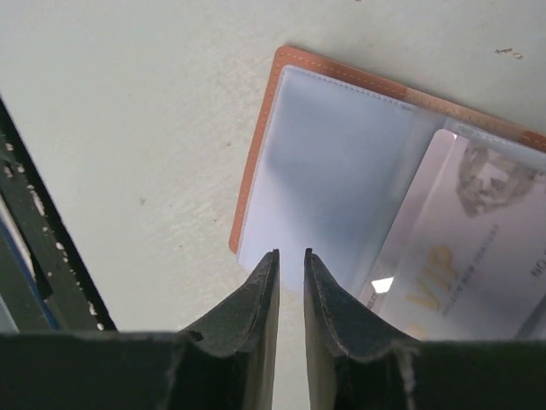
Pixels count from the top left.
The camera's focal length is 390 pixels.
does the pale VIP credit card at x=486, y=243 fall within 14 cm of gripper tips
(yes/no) yes
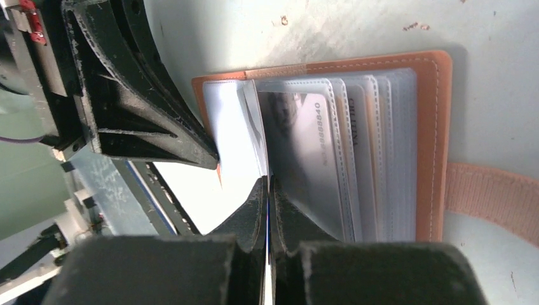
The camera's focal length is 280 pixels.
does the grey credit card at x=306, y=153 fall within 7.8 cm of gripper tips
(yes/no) yes
